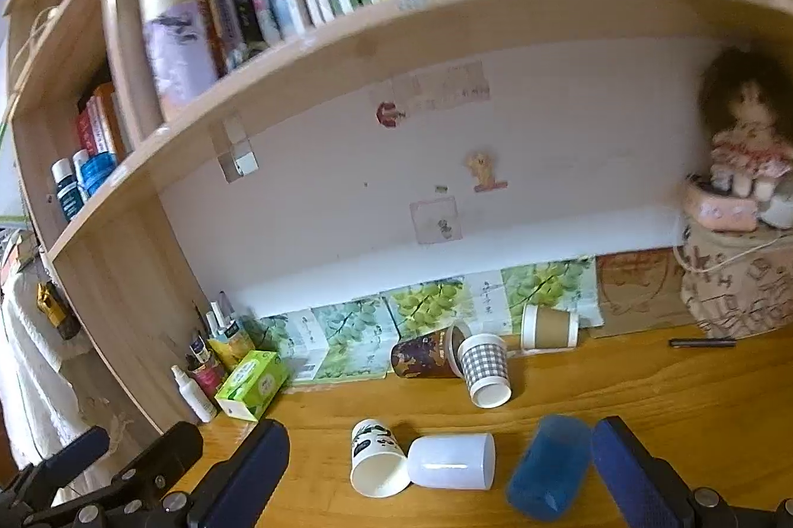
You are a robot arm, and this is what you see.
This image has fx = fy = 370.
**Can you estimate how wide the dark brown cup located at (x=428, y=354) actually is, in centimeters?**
6.4

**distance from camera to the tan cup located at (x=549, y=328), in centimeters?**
50.2

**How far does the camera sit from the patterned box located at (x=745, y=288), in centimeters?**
37.2

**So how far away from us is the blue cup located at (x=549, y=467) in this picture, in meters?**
0.315

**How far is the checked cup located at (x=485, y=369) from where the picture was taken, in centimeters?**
45.8

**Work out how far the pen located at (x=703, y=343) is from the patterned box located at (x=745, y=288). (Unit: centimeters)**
10.2

